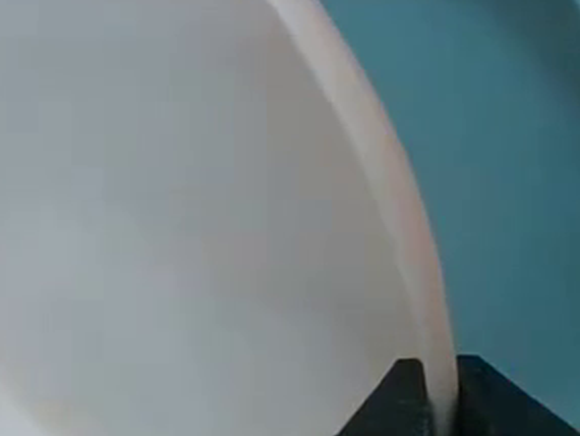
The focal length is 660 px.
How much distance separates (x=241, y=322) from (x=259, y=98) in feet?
0.153

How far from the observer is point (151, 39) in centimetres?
13.4

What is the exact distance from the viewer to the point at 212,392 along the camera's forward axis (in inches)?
5.84

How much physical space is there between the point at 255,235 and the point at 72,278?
0.063m

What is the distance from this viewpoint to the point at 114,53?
142 millimetres

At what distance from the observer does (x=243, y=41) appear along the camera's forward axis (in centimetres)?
11.9

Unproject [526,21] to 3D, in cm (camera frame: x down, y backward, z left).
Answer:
(-4.4, -14.8, -5.3)

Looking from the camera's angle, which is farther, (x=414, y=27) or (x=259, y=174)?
(x=414, y=27)

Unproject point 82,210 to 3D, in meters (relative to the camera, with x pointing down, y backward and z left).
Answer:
(-0.001, -0.164, 0.048)

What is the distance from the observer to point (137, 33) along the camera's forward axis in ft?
0.445

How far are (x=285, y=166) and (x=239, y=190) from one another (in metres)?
0.014

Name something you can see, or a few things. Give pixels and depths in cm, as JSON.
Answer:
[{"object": "pale teal plate", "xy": [568, 192], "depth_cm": 14.0}]

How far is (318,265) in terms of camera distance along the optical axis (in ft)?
0.399

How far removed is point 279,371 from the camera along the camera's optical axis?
133mm

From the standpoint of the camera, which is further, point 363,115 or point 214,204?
point 214,204

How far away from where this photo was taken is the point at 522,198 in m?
0.149

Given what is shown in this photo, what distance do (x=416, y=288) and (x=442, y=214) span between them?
79 mm
